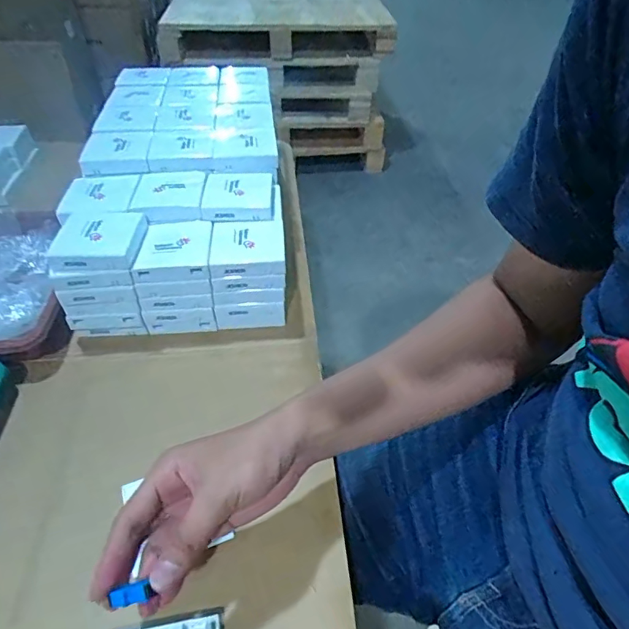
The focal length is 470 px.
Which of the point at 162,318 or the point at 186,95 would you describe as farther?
the point at 186,95

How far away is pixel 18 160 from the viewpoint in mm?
802

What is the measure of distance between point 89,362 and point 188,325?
0.393ft

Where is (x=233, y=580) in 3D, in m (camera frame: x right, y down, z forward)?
(-0.068, 0.224, 0.397)

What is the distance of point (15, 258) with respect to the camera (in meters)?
0.618

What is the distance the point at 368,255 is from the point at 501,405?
5.565 ft

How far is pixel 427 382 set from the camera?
39.2 cm

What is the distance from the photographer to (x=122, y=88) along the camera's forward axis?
0.754m

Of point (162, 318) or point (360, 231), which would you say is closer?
point (162, 318)

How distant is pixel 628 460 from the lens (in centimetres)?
25.7

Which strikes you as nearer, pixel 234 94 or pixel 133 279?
pixel 133 279

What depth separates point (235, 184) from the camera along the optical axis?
1.990 feet

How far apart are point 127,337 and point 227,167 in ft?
0.833

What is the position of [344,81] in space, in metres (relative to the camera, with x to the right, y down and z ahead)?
(0.145, -1.114, 2.261)

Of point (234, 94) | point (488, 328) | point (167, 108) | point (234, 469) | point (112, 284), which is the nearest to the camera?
point (234, 469)

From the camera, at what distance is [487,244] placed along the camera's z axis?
2079mm

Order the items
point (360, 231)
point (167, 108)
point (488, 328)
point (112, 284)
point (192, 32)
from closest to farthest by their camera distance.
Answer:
point (488, 328)
point (112, 284)
point (167, 108)
point (192, 32)
point (360, 231)

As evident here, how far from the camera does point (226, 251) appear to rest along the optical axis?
1.792ft

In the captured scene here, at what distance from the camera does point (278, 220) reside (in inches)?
23.22

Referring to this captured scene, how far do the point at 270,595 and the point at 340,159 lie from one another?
217.7 cm

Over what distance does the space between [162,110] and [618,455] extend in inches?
28.27

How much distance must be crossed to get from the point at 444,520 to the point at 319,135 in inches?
80.33

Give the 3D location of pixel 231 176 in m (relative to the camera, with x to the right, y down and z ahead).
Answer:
(-0.109, -0.180, 0.618)
